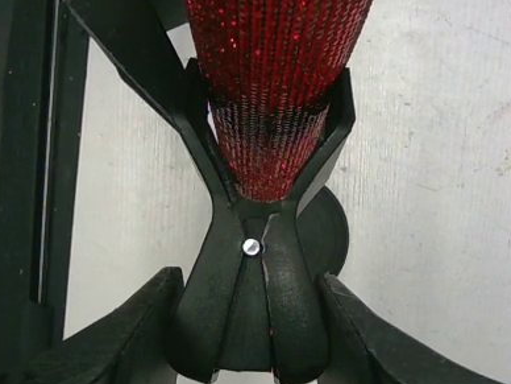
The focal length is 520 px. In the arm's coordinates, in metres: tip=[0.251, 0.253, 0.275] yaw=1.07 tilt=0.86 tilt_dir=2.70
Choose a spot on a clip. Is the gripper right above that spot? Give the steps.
Clip: at (250, 288)
Going straight down, the gripper lands at: (247, 285)
Offset right in the picture ≈ 0.003 m
Offset up in the picture ≈ 0.001 m
Picture right, in the arm's axes = (cos(yaw), sin(yaw)) = (cos(1.07), sin(1.07)) = (0.480, 0.877)
Picture up, in the arm's axes = (-sin(yaw), cos(yaw)) = (-0.877, 0.480)
Move = offset right × picture right + offset up × picture up = 0.003 × (0.480, 0.877) + 0.001 × (-0.877, 0.480) = (0.001, 0.003) m
Goal = tip + move = (0.251, 0.253) + (0.001, 0.003) = (0.252, 0.256) m
Distance to move = √(0.001² + 0.003²) = 0.003 m
Lined up (within 0.02 m)? 0.003 < 0.02, so yes
